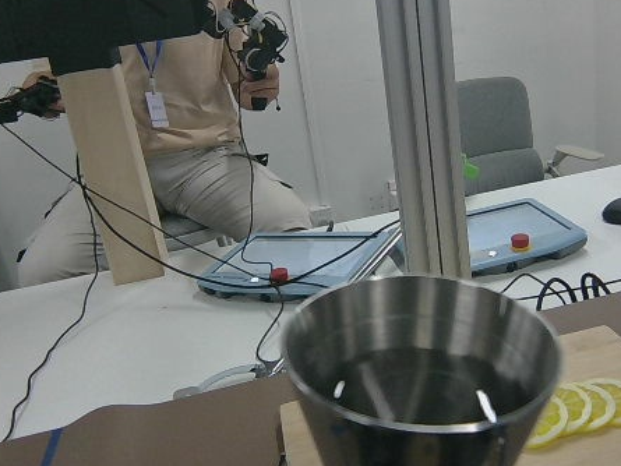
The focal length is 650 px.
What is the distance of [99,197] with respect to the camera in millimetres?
1203

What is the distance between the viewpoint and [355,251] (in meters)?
1.136

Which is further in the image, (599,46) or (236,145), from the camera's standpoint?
(599,46)

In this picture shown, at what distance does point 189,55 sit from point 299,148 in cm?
105.4

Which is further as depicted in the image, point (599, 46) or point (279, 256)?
point (599, 46)

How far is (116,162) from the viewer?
1.193 meters

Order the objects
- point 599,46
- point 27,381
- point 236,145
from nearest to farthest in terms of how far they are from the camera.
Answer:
point 27,381, point 236,145, point 599,46

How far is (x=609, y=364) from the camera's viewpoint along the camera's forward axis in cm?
56.8

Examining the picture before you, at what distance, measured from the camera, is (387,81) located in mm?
581

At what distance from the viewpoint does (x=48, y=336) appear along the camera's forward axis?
1.103 meters

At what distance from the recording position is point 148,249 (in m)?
1.248

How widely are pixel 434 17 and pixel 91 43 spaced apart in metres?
0.747

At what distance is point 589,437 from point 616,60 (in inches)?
98.58

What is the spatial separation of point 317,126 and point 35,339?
5.544ft

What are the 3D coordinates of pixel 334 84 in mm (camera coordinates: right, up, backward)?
(94, 593, -2567)

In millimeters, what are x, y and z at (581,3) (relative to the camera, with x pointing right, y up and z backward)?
(1129, 959, -2599)

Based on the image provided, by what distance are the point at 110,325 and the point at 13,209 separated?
1.602m

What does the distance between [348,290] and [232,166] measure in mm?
1384

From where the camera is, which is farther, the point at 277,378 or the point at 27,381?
the point at 27,381

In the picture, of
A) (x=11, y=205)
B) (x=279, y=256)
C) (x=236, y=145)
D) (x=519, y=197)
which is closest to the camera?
(x=279, y=256)

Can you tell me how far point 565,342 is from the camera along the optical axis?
0.612 m

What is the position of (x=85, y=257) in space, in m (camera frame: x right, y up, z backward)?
(-0.477, -0.051, -1.427)

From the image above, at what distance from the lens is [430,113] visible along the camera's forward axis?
58.7 centimetres
